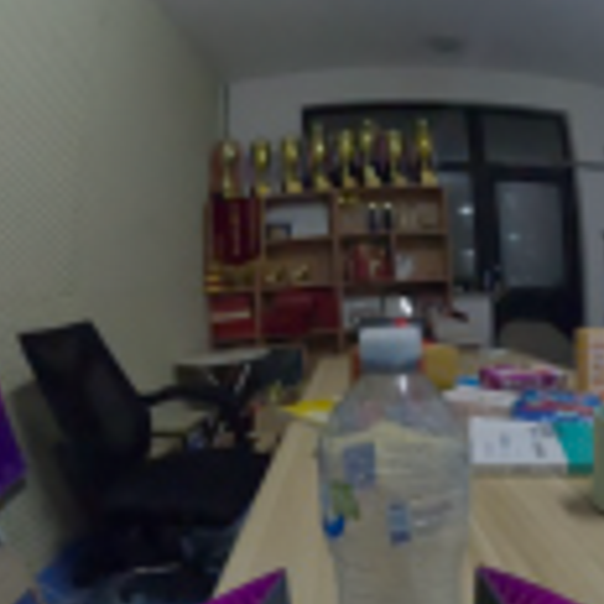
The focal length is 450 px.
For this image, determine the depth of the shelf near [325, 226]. The camera is 142.9 in from the shelf near [325, 226].
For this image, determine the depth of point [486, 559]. The camera is 12.9 in from point [486, 559].
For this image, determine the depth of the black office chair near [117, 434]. The camera is 54.9 in from the black office chair near [117, 434].
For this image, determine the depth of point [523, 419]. The camera is 27.4 in from point [523, 419].
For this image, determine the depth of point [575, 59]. The camera is 117.9 in from point [575, 59].
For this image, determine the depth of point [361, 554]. The camera is 7.0 in from point [361, 554].
